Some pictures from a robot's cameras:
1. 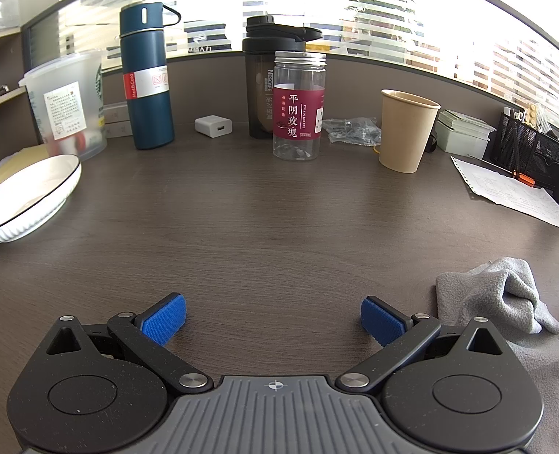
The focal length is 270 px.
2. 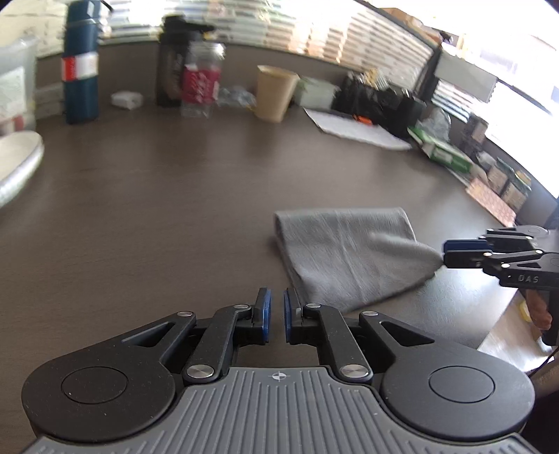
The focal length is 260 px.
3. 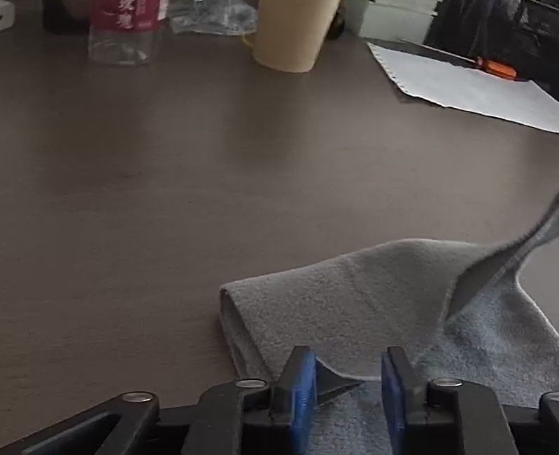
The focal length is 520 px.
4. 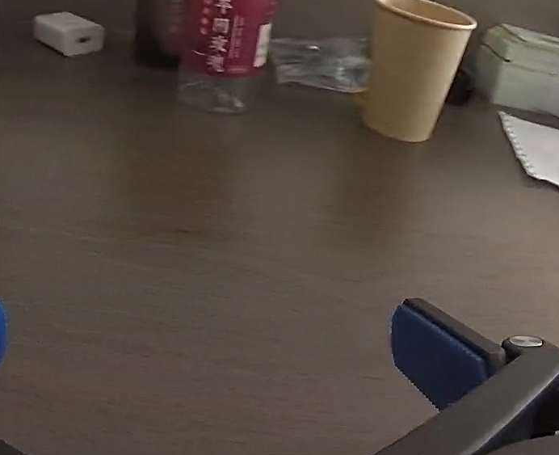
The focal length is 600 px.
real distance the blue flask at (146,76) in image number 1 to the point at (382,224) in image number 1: 34.9 cm.
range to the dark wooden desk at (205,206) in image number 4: 31.6 cm.
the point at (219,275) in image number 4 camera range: 27.1 cm.
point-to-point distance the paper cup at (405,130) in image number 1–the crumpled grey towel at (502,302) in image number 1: 23.3 cm.
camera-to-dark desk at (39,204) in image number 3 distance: 23.8 cm.
